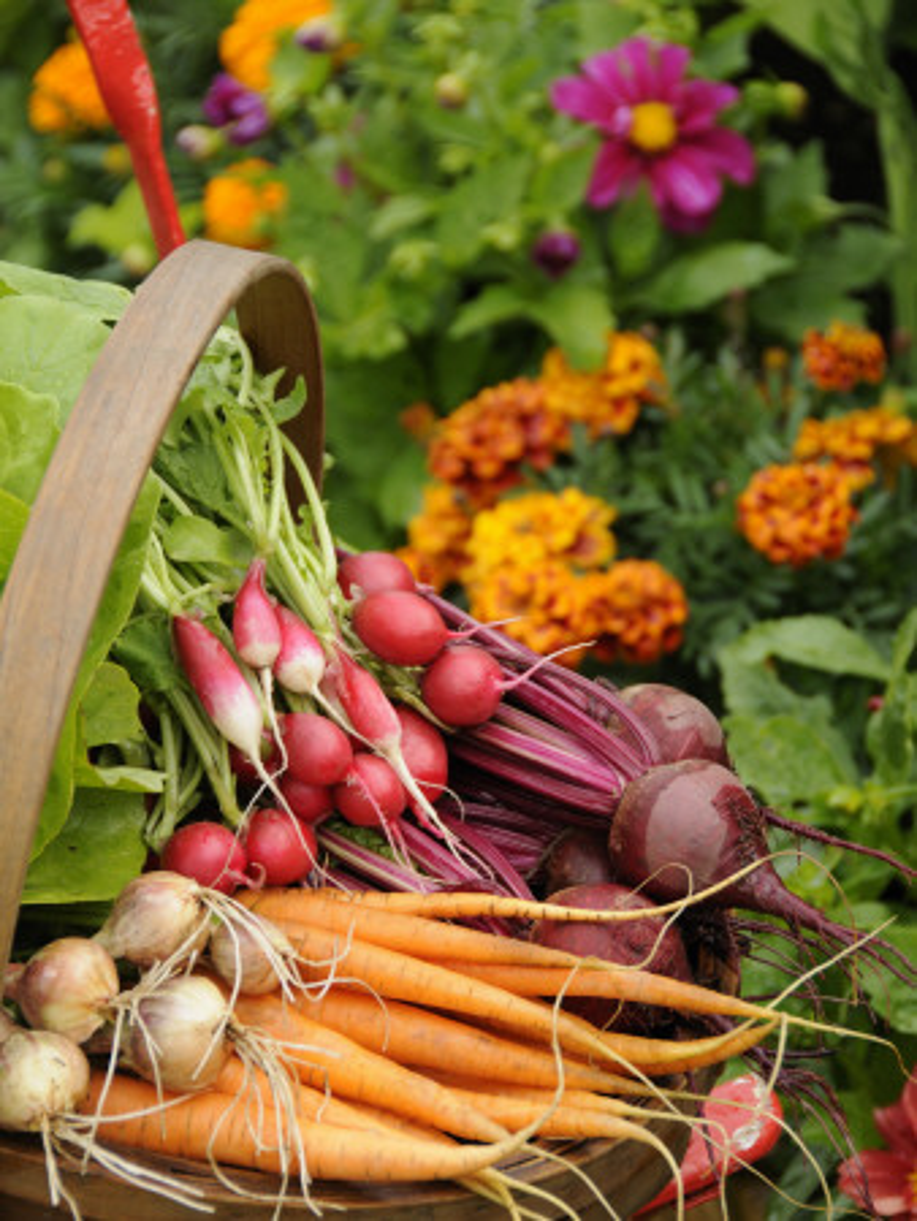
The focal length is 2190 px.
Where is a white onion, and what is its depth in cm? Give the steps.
Pixel: (180, 1035)
Edges: (166, 1089), (193, 975)
Size in the image = sqrt((193 - 166)^2 + (1089 - 975)^2) = 117 px
Actual size: about 3.5 cm
Distance from the camera = focal length * actual size / size in the image = 2190 * 3.5 / 117 = 65.5 cm
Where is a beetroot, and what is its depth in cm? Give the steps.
Pixel: (617, 948)
Edges: (571, 888), (663, 1018)
Size in the image = sqrt((663 - 571)^2 + (1018 - 888)^2) = 159 px
Actual size: about 5.2 cm
Distance from the camera = focal length * actual size / size in the image = 2190 * 5.2 / 159 = 71.6 cm
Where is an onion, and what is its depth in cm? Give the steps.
Pixel: (155, 918)
Edges: (101, 942), (202, 894)
Size in the image = sqrt((202 - 101)^2 + (942 - 894)^2) = 112 px
Actual size: about 3.5 cm
Distance from the camera = focal length * actual size / size in the image = 2190 * 3.5 / 112 = 68.4 cm
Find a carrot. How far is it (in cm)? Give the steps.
Pixel: (481, 951)
Edges: (253, 896), (769, 1016)
Size in the image = sqrt((769 - 253)^2 + (1016 - 896)^2) = 530 px
Actual size: about 17.5 cm
Distance from the camera = focal length * actual size / size in the image = 2190 * 17.5 / 530 = 72.3 cm
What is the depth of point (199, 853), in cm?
72.0
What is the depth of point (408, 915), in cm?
73.6
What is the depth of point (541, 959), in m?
0.71
